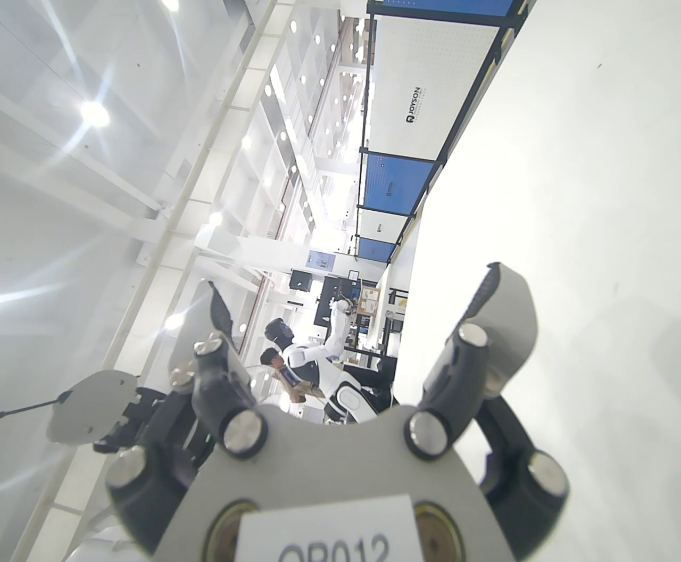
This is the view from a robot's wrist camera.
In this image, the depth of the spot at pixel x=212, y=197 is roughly 562.1 centimetres.
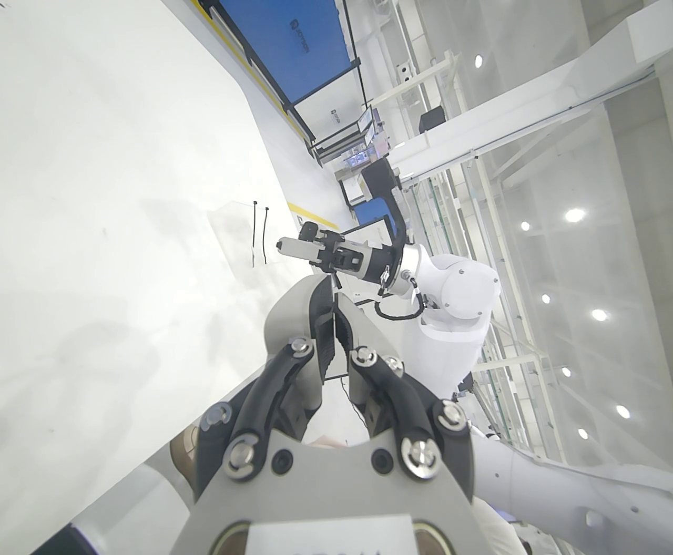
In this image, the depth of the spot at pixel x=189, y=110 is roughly 34.4 centimetres.
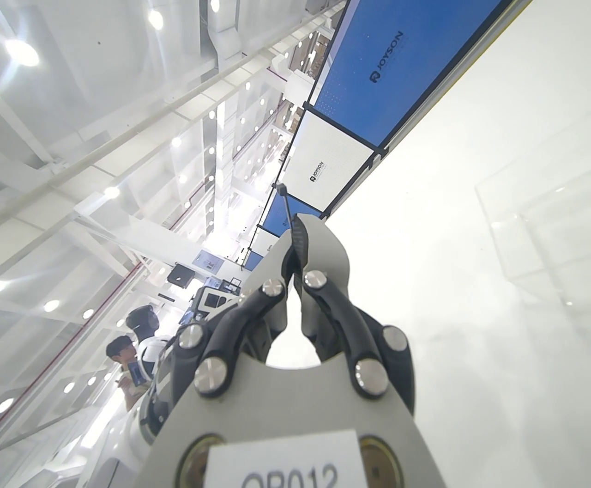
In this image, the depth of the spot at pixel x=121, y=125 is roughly 537.6 centimetres.
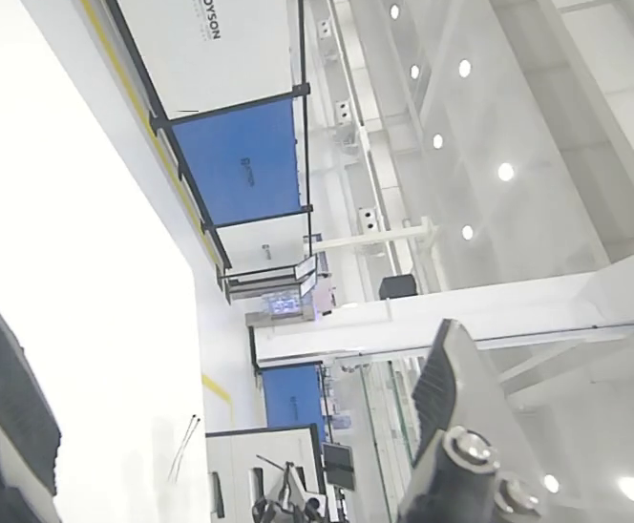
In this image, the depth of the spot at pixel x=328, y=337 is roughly 459.7 centimetres.
